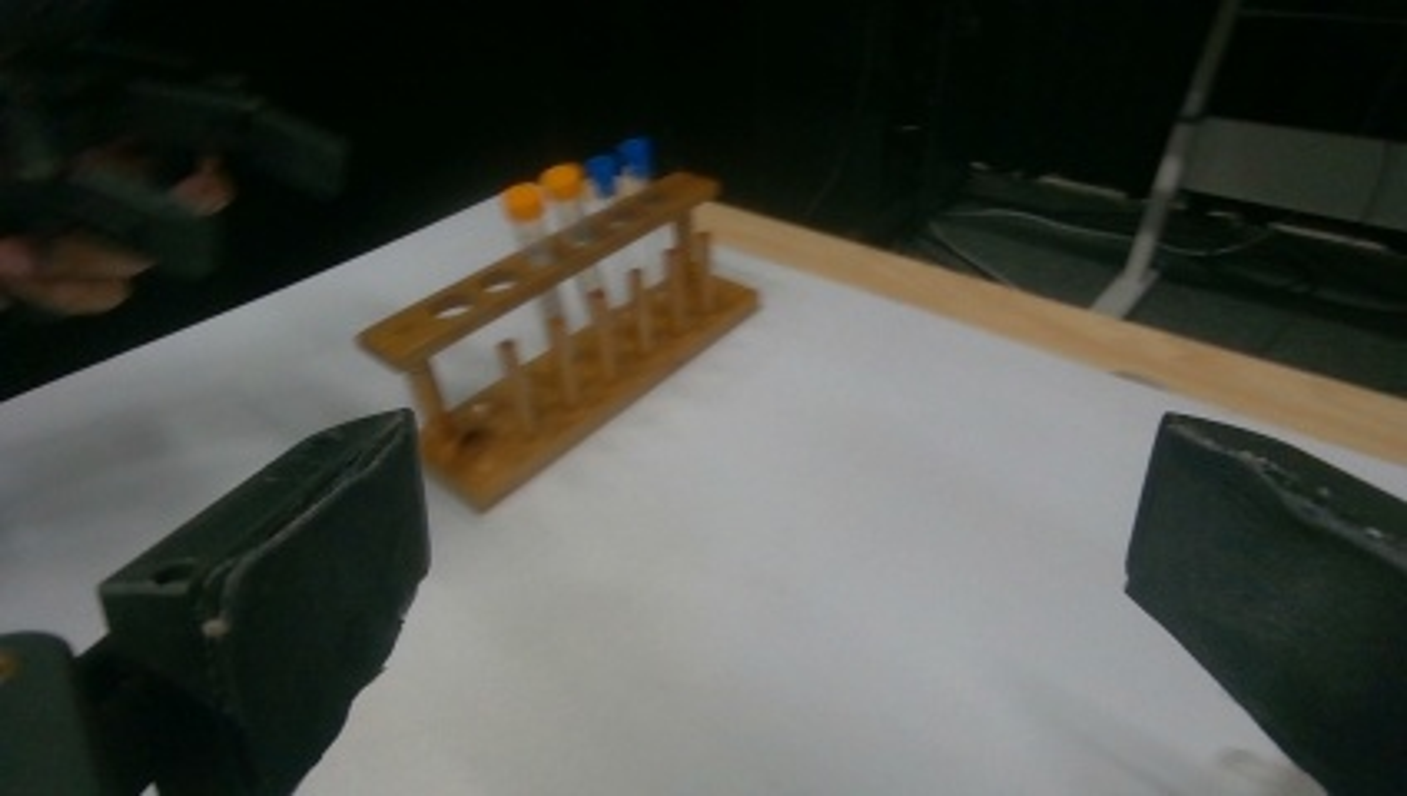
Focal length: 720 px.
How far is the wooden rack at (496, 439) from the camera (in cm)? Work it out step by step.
Physical span ~ 9.7 cm
Edges: (532, 252), (616, 410)
Apparent span = sqrt((616 - 532)**2 + (410 - 252)**2) = 179 px
Depth = focal length * physical span / apparent span = 720 * 9.7 / 179 = 39.0 cm
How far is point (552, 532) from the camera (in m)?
0.350
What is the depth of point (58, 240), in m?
0.277
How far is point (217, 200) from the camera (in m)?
0.303
